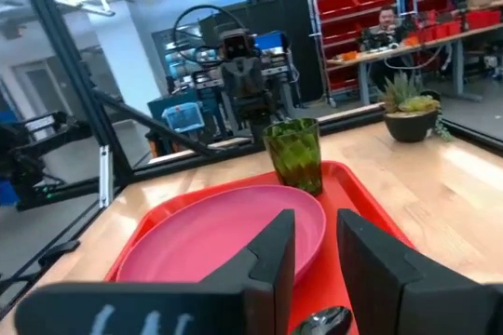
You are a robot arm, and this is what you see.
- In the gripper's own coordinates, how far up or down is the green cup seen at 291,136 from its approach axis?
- Down by 5.2 cm
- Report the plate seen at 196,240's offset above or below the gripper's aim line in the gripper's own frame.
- Down by 18.3 cm
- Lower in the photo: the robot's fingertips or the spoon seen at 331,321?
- The spoon seen at 331,321
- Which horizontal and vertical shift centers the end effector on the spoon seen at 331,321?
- Right by 2.6 cm, then down by 14.2 cm
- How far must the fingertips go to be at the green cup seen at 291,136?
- Around 32.8 cm
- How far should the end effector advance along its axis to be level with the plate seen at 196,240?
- Around 25.9 cm
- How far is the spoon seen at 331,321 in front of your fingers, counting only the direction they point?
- Around 8.6 cm
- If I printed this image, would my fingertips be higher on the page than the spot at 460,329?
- Yes
